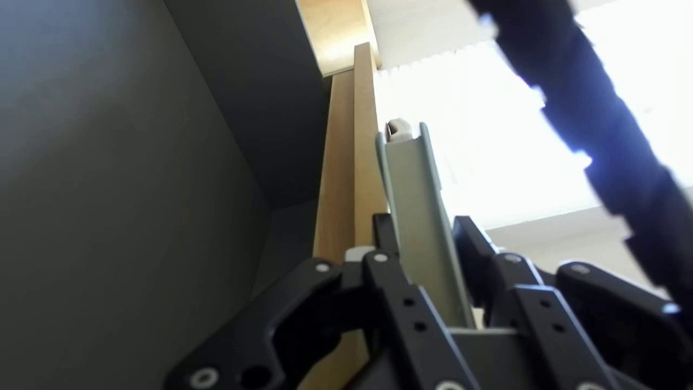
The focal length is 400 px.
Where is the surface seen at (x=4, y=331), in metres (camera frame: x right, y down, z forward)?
(-0.204, 0.079, 0.235)

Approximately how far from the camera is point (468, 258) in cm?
14.5

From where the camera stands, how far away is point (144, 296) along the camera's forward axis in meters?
0.356

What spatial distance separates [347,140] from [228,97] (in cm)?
25.6

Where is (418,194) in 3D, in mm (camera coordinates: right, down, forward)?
(29, -1, 164)

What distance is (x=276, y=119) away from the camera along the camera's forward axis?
0.583 meters

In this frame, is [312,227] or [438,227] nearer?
[438,227]

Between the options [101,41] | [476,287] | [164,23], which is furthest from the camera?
[164,23]

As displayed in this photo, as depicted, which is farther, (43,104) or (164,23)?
(164,23)

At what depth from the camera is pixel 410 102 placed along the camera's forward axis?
1335 millimetres

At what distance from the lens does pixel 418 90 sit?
55.42 inches

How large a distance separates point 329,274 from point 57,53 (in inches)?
13.07

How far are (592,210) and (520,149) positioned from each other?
0.734 ft

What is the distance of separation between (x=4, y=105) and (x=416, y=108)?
3.766 ft

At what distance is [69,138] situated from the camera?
31.1 cm

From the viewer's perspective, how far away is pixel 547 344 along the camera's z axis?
0.082 meters

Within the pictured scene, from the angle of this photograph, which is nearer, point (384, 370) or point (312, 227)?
point (384, 370)

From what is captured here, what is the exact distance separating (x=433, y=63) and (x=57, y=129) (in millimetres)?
1488

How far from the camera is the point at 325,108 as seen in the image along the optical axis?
0.566 meters

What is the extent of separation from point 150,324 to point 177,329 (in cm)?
4.0

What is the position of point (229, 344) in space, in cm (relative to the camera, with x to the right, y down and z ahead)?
(-2.6, 3.3, 8.8)

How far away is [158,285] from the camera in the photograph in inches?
14.83

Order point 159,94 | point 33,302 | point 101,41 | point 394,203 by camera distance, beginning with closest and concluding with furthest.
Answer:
point 394,203, point 33,302, point 101,41, point 159,94
